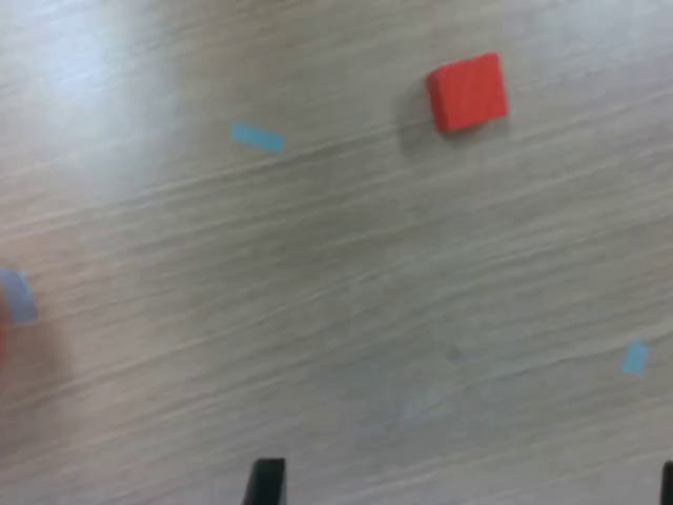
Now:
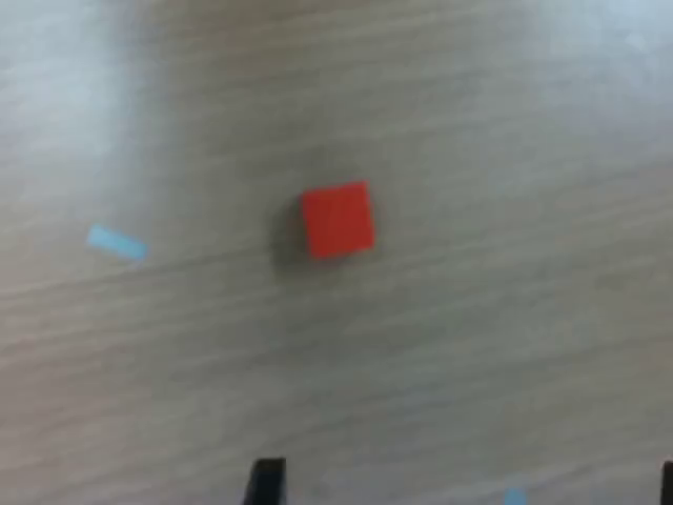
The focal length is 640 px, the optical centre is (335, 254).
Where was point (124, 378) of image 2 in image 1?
[272, 262]
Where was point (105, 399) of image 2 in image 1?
[256, 282]
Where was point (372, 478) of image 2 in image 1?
[502, 342]
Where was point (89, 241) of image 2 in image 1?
[232, 135]
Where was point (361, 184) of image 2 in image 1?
[493, 54]
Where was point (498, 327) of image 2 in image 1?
[618, 193]
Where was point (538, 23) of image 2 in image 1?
out of view
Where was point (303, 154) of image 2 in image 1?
[426, 35]
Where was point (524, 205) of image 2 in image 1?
[640, 71]
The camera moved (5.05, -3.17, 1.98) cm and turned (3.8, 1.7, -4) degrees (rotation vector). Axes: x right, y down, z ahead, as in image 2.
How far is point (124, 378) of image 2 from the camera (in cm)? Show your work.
In image 1: (272, 262)
Lens distortion: small
With the camera's turn undone = (272, 262) rotated by (-3.8, -1.7, 4) degrees = (251, 300)
Shift in x = 251 − 124 = 127 px
Pixels from centre = 251 − 335 = -84 px
Depth = (focal length × move right − pixels from centre × move ahead) ÷ shift = (640 × 5.05 − (-84) × 1.98) ÷ 127 = (3232 − (-166.32)) ÷ 127 = 3398.32 ÷ 127 = 26.8 cm
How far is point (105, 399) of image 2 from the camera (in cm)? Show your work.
In image 1: (256, 282)
Lens distortion: small
With the camera's turn undone = (256, 282) rotated by (-3.8, -1.7, 4) degrees = (233, 319)
Shift in x = 233 − 105 = 128 px
Pixels from centre = 233 − 335 = -102 px
Depth = (focal length × move right − pixels from centre × move ahead) ÷ shift = (640 × 5.05 − (-102) × 1.98) ÷ 128 = (3232 − (-201.96)) ÷ 128 = 3433.96 ÷ 128 = 26.8 cm
